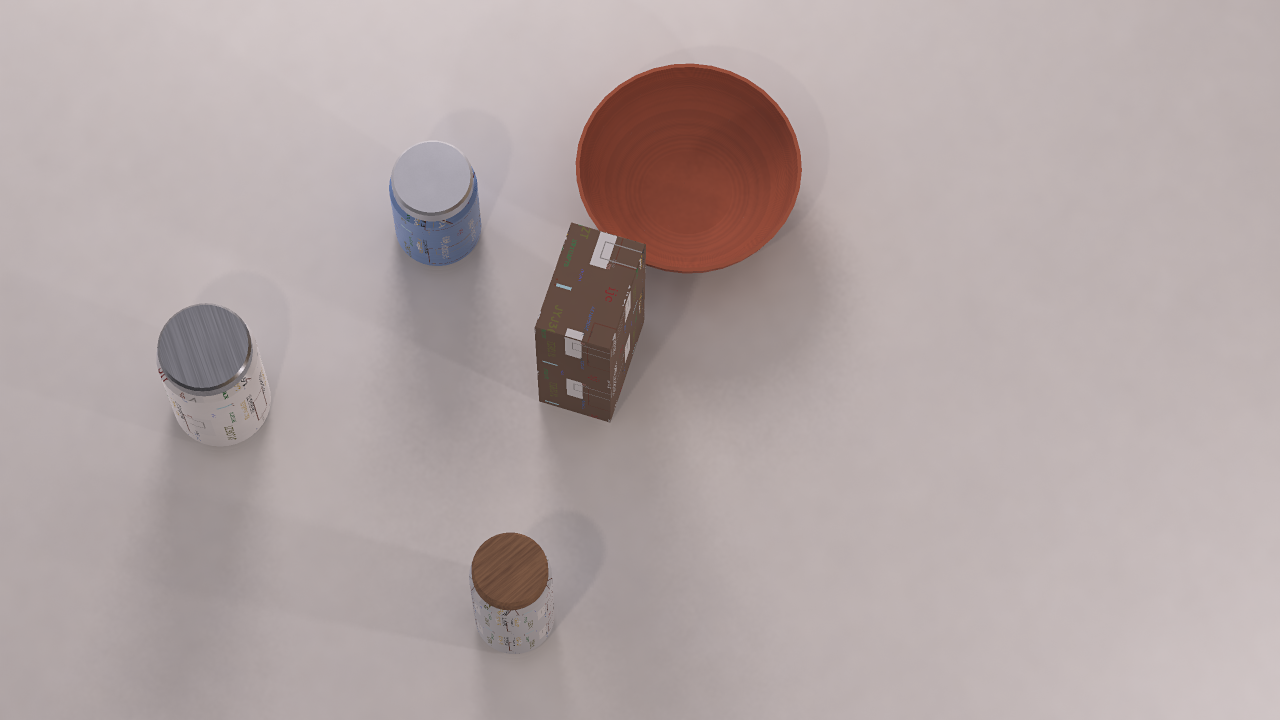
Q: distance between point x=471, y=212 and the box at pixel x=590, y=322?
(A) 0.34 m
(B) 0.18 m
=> B
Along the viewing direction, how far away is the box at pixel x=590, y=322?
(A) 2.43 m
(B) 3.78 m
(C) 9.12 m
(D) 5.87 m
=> A
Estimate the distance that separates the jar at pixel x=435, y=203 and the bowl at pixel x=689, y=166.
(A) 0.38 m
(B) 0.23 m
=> B
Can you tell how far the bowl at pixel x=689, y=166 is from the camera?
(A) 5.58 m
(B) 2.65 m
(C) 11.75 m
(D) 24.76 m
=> B
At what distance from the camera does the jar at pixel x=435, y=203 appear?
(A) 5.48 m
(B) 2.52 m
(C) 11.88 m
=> B
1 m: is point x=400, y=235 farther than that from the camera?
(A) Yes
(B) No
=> A
